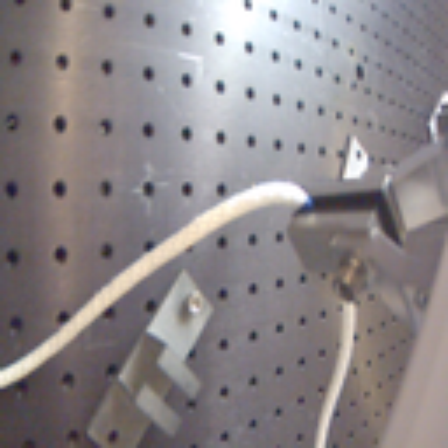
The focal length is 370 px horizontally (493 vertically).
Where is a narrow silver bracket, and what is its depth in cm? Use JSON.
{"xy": [134, 400], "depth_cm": 16.4}
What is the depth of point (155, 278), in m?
0.200
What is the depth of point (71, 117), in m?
0.170
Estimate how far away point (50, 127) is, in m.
0.164
